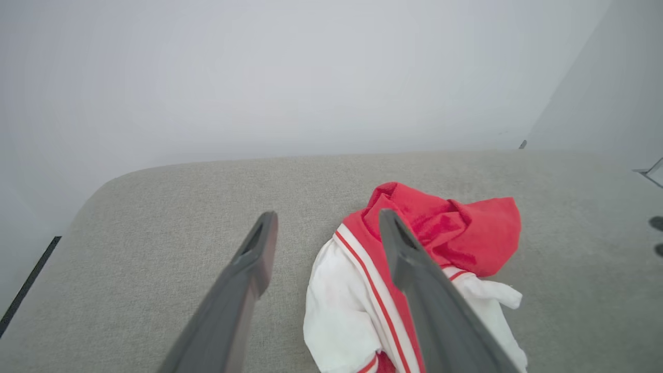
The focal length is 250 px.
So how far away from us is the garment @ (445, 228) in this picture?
About 25.9 cm.

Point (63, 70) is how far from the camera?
It's 38.9 cm away.

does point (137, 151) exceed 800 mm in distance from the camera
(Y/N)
N

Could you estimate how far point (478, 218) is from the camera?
Roughly 25.4 cm.

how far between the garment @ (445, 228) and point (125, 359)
The distance is about 31.7 cm.

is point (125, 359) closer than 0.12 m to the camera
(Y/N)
N

